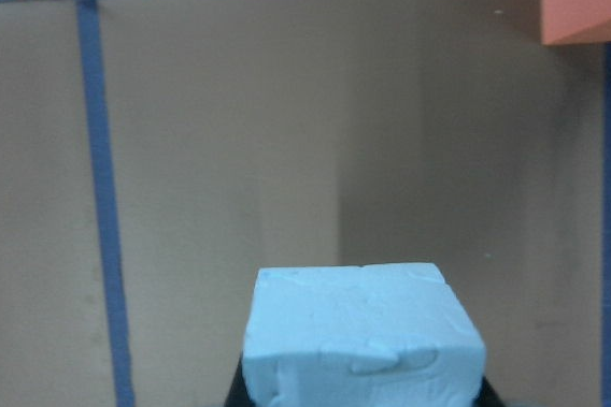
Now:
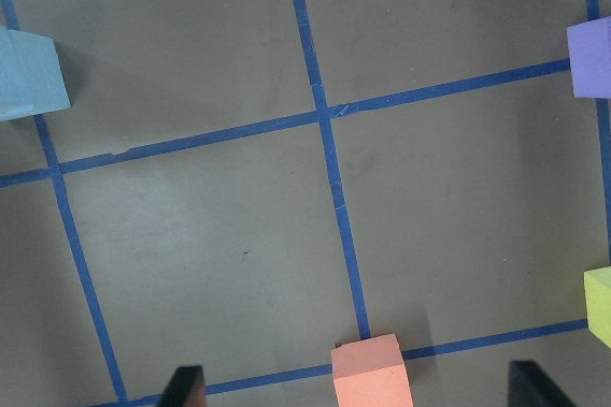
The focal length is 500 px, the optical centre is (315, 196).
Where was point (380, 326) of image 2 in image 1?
out of view
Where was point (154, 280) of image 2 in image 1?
out of view
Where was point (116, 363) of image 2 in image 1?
out of view
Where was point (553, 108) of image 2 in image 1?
out of view
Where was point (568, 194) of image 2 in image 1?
out of view
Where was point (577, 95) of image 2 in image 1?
out of view
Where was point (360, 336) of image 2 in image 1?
out of view
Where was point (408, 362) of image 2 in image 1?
out of view
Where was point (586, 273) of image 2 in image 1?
out of view
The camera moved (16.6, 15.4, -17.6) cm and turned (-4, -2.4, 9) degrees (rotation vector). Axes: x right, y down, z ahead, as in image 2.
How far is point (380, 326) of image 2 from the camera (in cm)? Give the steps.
Same point in image 1: out of view, so can't triangulate
Depth ≈ 46.5 cm
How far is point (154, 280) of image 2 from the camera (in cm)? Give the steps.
Same point in image 1: out of view, so can't triangulate
Depth ≈ 45.9 cm
